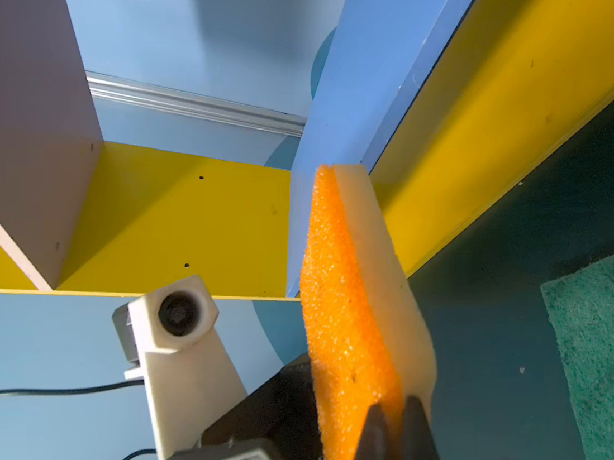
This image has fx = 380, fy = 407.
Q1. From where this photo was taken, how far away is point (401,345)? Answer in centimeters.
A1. I'd estimate 9.7cm.

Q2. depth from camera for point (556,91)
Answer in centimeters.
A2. I'd estimate 24.5cm.

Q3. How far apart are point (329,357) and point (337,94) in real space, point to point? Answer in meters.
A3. It's about 0.290m.

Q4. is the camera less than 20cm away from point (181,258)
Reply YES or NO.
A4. NO

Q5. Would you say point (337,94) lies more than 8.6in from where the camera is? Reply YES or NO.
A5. YES

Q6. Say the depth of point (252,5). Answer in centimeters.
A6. I'd estimate 57.9cm.

